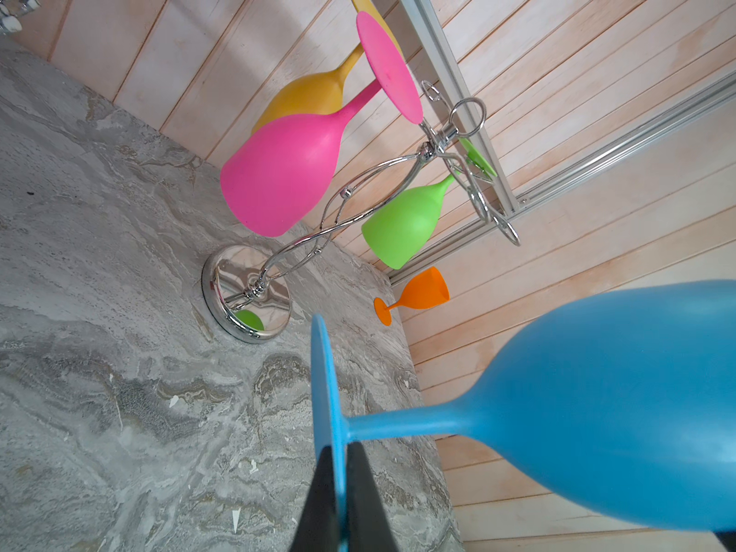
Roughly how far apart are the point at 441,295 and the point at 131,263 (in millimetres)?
587

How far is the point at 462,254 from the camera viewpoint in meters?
0.921

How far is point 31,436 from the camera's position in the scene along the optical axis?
0.209 m

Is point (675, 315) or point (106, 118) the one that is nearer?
point (675, 315)

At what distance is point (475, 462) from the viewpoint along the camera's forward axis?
29.70 inches

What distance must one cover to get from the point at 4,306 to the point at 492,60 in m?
0.705

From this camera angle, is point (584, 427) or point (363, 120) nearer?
point (584, 427)

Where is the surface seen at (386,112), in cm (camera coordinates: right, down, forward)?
(3.1, -27.7, 57.5)

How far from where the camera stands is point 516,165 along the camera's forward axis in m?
0.767

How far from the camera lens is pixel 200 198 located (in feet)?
1.499

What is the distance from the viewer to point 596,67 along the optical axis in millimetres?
616

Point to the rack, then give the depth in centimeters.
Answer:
(252, 296), 42.8 centimeters

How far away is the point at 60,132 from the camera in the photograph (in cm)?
32.5

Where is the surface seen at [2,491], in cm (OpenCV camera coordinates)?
(-25.3, 14.0, 18.7)

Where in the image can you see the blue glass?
(625, 406)

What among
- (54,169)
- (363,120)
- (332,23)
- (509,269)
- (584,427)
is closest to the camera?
(584,427)

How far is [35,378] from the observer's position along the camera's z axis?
224 millimetres

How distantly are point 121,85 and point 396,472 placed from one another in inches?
28.70

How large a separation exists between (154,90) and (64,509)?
0.479 metres
